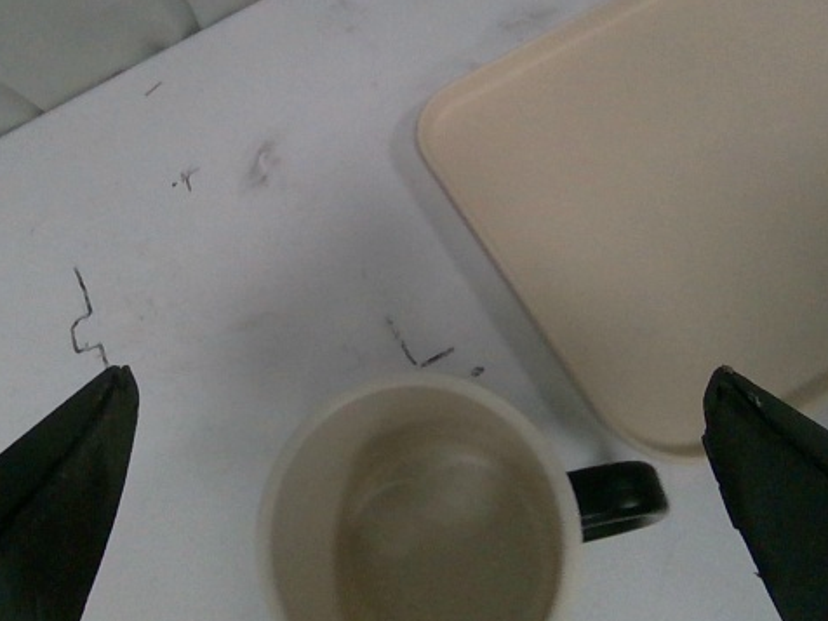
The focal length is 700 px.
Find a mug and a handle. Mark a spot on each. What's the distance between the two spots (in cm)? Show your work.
Mug: pixel (423, 529), depth ~ 27.8 cm
Handle: pixel (620, 494), depth ~ 20.6 cm
Difference across the image ~ 6.5 cm
Depth difference = 27.8 - 20.6 = 7.2 cm
Distance = sqrt(difference across the image**2 + depth difference**2) = sqrt(6.5**2 + 7.2**2) = 9.7 cm
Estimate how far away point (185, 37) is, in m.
0.45
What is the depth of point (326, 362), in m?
0.32
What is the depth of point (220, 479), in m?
0.31
